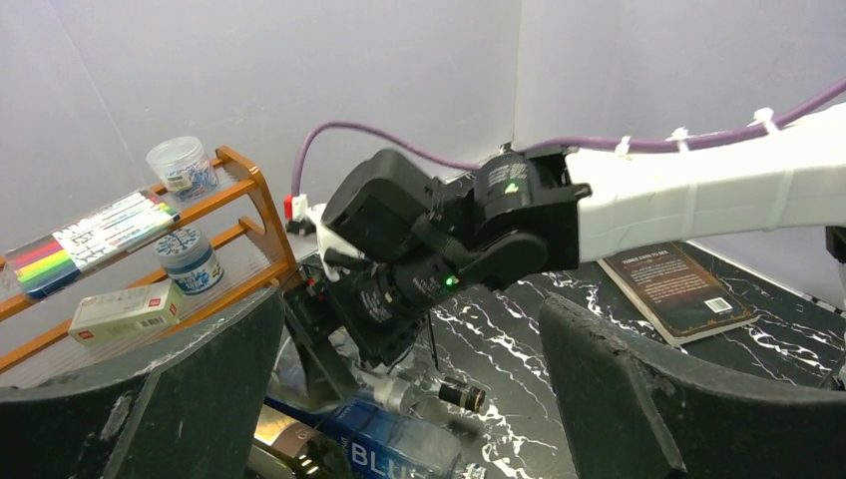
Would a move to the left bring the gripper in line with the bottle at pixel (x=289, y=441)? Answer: Yes.
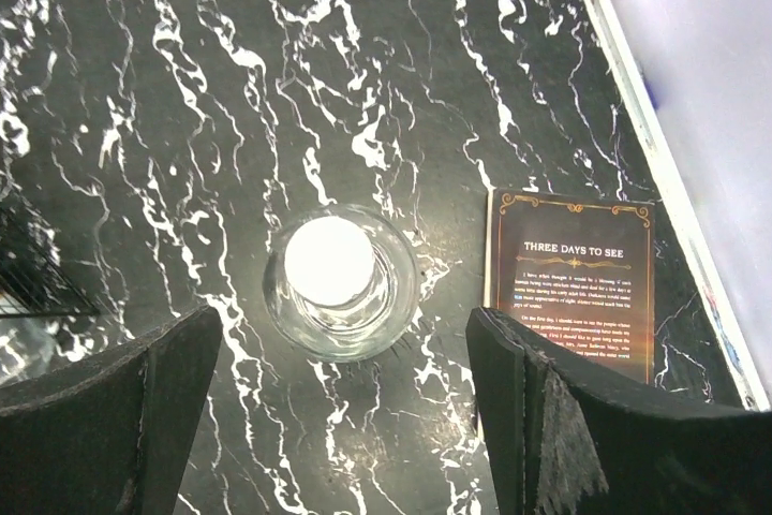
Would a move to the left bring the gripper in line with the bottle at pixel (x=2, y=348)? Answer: Yes.
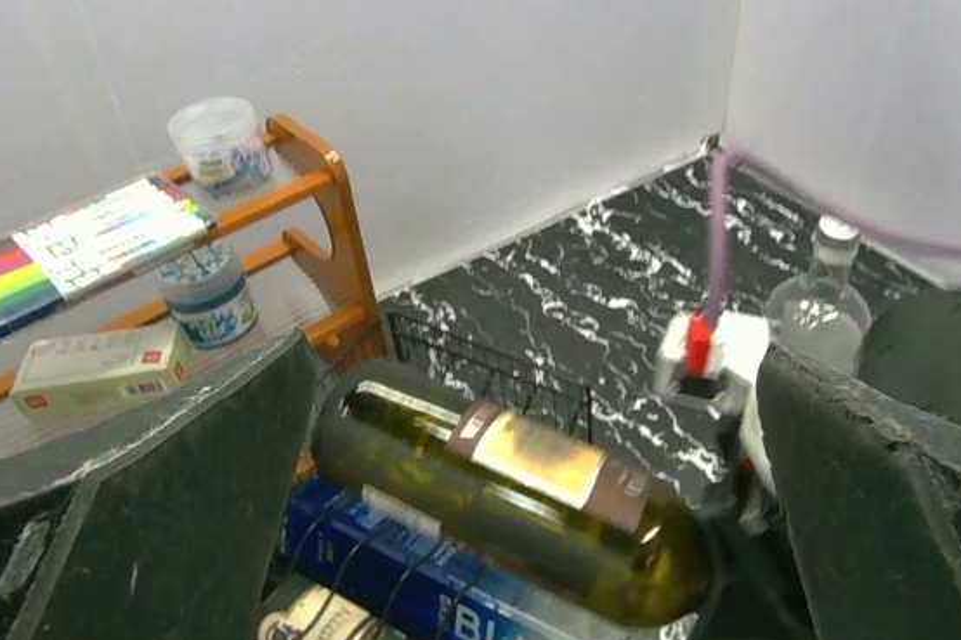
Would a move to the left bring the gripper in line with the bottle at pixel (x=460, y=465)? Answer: Yes.
